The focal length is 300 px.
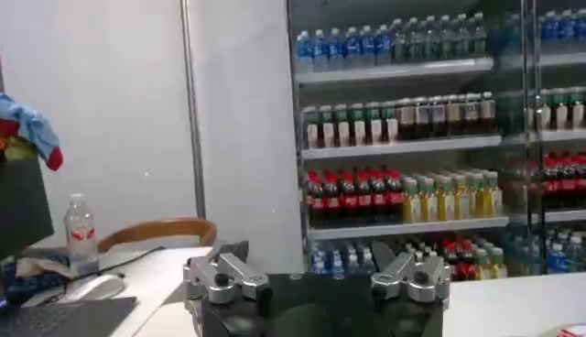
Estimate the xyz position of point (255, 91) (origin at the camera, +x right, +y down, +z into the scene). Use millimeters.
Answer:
(-244, -509, 1894)

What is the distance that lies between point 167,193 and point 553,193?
2.08 meters

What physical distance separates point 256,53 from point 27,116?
1.35 m

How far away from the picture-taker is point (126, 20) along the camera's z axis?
189.7 cm

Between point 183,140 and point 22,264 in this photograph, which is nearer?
point 22,264

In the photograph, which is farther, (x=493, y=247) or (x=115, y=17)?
(x=115, y=17)

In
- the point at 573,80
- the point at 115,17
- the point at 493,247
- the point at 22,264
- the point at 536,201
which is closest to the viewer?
the point at 22,264

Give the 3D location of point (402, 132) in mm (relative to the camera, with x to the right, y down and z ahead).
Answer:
(497, -183, 1384)

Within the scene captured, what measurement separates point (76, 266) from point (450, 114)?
4.876 feet

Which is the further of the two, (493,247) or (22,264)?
(493,247)

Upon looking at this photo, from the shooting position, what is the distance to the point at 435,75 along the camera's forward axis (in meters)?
1.40

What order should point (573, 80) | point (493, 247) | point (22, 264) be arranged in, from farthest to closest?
point (573, 80) → point (493, 247) → point (22, 264)

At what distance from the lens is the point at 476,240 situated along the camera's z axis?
1498 millimetres

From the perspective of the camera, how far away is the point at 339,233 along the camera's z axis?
1.33 m

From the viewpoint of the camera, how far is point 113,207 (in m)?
1.96

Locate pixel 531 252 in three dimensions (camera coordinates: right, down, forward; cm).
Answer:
(100.1, 33.7, 126.2)

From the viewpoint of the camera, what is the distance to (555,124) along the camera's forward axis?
1.37m

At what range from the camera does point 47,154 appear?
2.566 feet

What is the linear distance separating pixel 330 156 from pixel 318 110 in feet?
0.71

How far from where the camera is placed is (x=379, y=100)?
165.7 cm

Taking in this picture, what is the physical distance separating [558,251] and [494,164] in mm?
467

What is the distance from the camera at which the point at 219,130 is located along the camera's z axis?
1.92 meters

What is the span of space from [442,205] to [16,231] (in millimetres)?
1503
